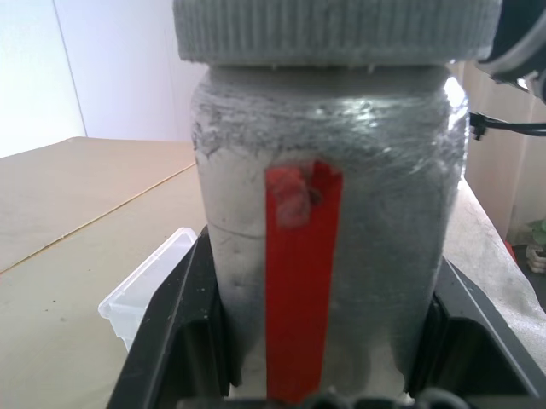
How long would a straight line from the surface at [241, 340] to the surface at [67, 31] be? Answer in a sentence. The surface at [241, 340] and the surface at [67, 31] sit about 974 mm from each other.
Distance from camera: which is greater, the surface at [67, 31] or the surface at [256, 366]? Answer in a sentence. Ranking the surface at [67, 31] and the surface at [256, 366] by depth, the farther comes out as the surface at [67, 31].
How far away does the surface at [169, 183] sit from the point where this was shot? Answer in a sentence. By my estimate, the surface at [169, 183] is 489 mm from the camera.
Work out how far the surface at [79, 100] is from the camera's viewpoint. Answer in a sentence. Along the camera's viewing axis, the surface at [79, 100] is 827 mm out.
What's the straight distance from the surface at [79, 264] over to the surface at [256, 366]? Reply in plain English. Straight-line distance, the surface at [79, 264] to the surface at [256, 366]: 284 mm.
